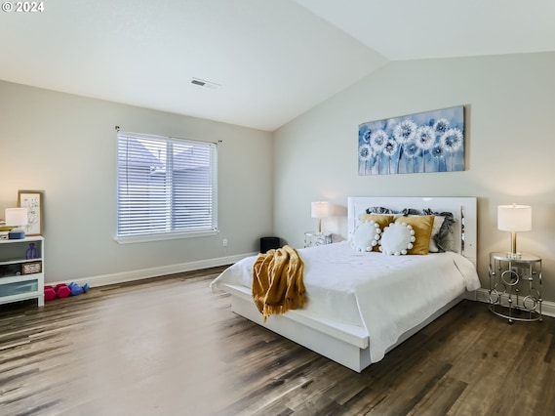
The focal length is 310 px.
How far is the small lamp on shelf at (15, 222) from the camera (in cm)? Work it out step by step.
Opposite edges: (17, 207), (17, 239)
Real size: about 34.2 cm
Size in the image = 239 - 207 = 32 px
Depth = focal length * real size / size in the image = 310 * 34.2 / 32 = 331.3 cm
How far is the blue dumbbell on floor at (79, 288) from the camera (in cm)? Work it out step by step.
Opposite edges: (68, 288), (90, 288)
Real size: about 26.6 cm
Size in the image = 90 - 68 = 22 px
Depth = focal length * real size / size in the image = 310 * 26.6 / 22 = 374.8 cm
